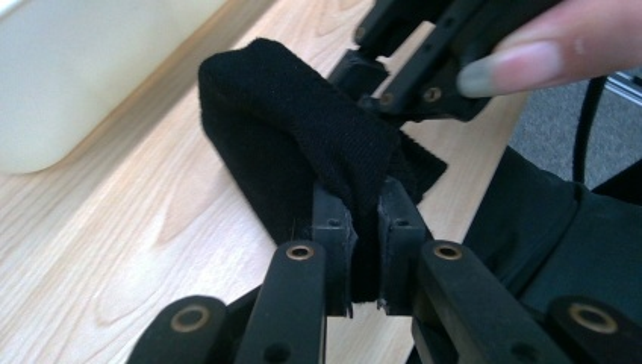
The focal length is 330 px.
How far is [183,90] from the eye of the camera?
0.191 meters

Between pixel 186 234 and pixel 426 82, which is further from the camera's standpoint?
pixel 186 234

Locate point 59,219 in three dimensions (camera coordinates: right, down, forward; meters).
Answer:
(-0.130, 0.018, 0.162)

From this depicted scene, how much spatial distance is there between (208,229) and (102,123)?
0.282 feet

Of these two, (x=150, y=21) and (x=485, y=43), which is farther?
(x=150, y=21)

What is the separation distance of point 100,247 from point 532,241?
10.75 inches

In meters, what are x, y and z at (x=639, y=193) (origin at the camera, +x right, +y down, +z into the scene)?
(0.316, 0.011, 0.324)

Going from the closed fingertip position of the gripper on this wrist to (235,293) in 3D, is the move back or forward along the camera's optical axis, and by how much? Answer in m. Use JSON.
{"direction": "forward", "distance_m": 0.043}

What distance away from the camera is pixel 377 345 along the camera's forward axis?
15.3cm

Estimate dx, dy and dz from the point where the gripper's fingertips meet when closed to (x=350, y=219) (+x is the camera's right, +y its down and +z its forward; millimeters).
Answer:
(-2, 2, -26)

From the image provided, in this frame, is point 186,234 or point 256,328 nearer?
point 256,328

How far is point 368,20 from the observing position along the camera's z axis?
15.1 centimetres

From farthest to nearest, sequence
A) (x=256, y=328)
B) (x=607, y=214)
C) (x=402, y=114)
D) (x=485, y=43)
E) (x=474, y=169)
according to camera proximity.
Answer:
(x=607, y=214) > (x=474, y=169) > (x=402, y=114) > (x=485, y=43) > (x=256, y=328)

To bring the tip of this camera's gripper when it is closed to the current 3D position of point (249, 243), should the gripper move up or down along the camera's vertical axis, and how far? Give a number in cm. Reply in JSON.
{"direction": "down", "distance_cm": 2.3}

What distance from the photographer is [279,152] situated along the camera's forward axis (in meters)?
0.099

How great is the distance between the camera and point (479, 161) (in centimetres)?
19.0

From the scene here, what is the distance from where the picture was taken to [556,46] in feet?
0.297

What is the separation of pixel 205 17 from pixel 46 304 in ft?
0.569

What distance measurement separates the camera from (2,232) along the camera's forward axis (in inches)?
6.21

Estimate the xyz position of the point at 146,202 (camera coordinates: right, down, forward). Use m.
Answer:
(-0.090, 0.010, 0.168)

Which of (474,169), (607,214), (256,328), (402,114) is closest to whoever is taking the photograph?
(256,328)

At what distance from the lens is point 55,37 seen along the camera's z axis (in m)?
0.128

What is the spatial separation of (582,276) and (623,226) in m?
0.060

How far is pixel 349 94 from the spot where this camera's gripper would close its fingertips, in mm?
74

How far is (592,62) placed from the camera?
89 mm

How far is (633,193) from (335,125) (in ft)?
1.288

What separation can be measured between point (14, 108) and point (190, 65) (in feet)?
0.289
